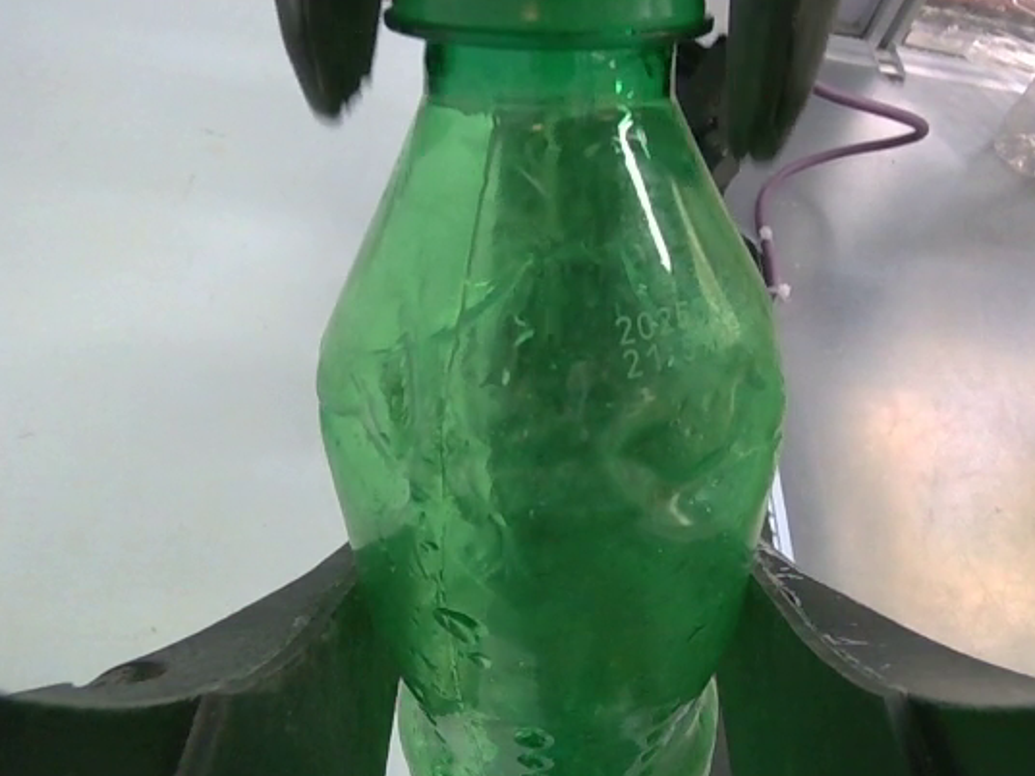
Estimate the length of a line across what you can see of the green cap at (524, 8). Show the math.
True span ~ 3.2 cm
Edges: (391, 8), (703, 8)
Apparent span = 703 - 391 = 312 px
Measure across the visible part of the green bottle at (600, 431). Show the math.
True span ~ 6.0 cm
Edges: (322, 430), (778, 433)
Apparent span = sqrt((778 - 322)**2 + (433 - 430)**2) = 456 px
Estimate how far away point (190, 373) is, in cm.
37.8
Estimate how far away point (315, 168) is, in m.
0.46
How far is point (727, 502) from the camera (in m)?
0.10
